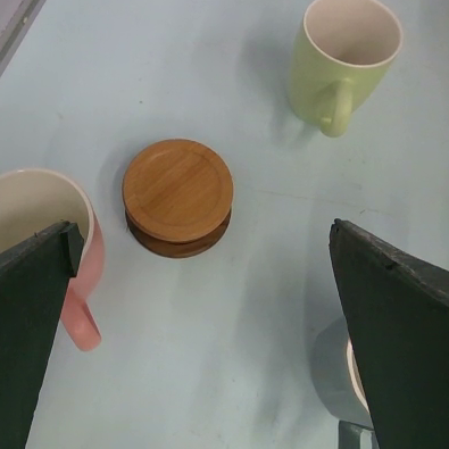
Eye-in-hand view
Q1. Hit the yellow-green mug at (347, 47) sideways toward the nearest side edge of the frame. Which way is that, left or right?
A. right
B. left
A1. A. right

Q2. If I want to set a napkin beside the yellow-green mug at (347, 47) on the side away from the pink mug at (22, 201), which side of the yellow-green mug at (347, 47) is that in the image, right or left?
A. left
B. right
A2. B. right

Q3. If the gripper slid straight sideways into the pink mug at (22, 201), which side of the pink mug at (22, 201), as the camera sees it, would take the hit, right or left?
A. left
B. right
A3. B. right

